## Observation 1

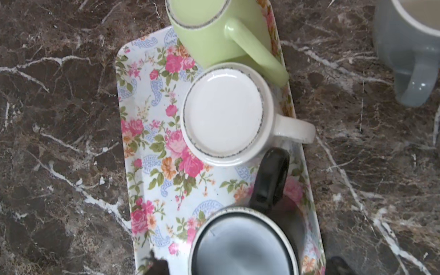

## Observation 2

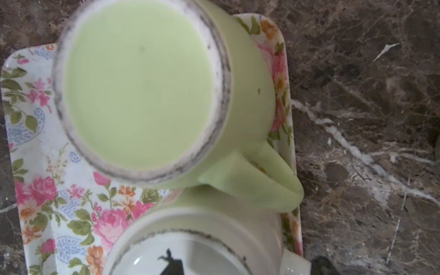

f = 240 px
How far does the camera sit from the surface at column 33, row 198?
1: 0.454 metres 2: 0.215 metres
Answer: 2
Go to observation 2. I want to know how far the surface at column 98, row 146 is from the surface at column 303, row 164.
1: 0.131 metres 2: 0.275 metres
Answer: 1
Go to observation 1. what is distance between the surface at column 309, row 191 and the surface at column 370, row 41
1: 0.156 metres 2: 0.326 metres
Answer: 1
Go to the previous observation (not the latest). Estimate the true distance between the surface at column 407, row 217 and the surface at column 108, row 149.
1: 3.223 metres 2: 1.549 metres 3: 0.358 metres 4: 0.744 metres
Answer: 3
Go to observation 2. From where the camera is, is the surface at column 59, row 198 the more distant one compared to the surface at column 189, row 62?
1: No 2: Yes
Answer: 2
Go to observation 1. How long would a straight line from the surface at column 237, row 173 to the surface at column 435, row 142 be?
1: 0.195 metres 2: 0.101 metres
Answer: 1
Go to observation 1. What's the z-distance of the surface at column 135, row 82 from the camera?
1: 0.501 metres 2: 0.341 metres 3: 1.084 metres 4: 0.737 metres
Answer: 2
